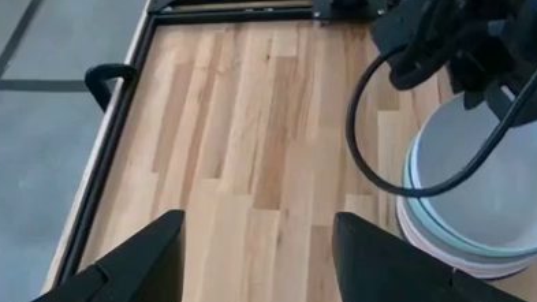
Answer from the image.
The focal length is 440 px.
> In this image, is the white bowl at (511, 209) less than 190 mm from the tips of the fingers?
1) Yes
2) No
2
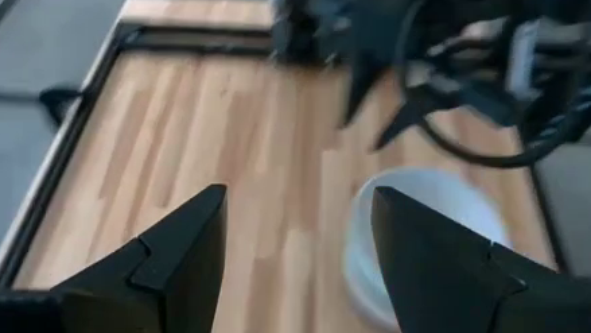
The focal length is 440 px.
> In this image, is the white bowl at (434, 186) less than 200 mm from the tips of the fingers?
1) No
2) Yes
1
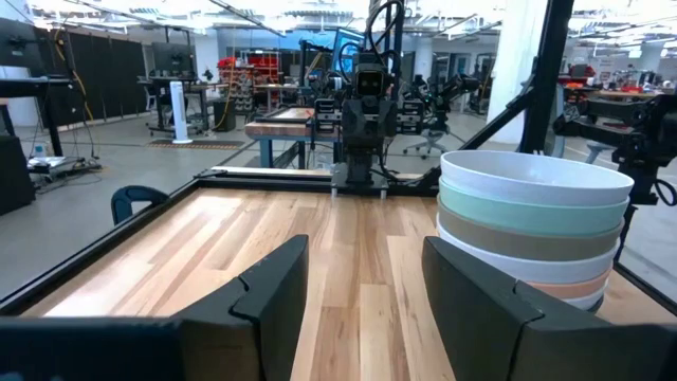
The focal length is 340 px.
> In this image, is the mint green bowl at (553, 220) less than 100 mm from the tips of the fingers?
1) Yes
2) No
2
